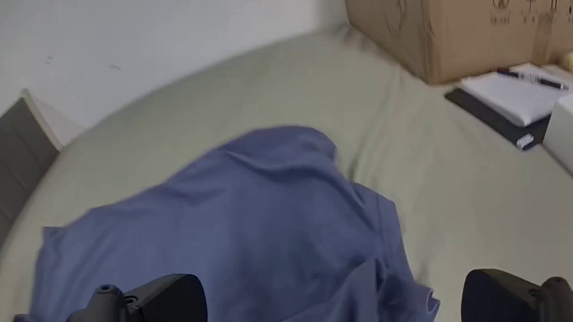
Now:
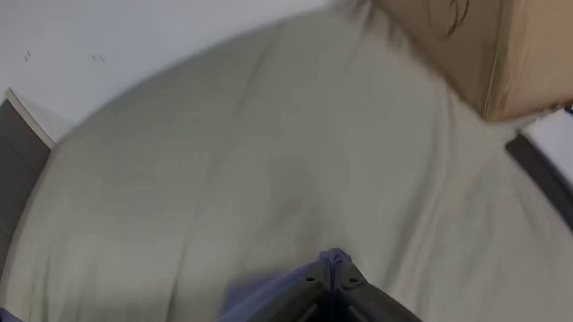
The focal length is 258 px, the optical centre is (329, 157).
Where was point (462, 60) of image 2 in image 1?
[408, 46]
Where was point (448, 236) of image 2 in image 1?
[395, 143]
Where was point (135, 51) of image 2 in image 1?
[149, 64]
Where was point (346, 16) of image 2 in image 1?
[329, 34]
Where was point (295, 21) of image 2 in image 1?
[287, 41]
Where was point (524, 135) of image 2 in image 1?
[459, 87]
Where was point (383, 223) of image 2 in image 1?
[347, 141]
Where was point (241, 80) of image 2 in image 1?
[244, 80]
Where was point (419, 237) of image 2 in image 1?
[373, 145]
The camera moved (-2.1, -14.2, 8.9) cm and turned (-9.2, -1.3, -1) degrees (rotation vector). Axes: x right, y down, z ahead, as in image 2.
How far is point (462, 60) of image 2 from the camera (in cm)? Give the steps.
Match in image 1: (408, 46)
Lens distortion: too large to triangulate
Depth ≈ 31.3 cm
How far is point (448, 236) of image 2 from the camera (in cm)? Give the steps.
Match in image 1: (395, 143)
Lens distortion: too large to triangulate
Depth ≈ 22.1 cm
